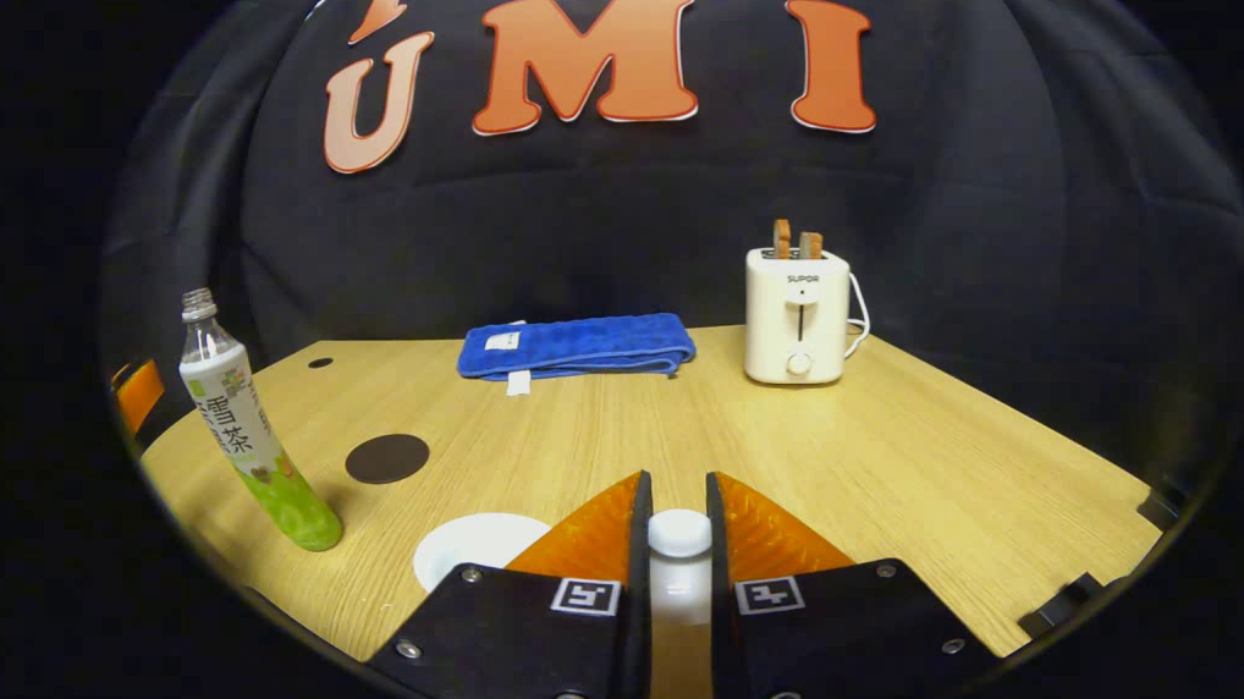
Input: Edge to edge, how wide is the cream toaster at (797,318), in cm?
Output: 12.5
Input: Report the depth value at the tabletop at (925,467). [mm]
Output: 252
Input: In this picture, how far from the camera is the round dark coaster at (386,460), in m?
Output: 0.285
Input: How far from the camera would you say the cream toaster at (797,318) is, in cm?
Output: 44.1
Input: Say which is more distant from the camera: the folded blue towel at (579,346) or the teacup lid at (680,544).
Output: folded blue towel
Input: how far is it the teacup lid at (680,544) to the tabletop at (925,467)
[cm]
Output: 27.3
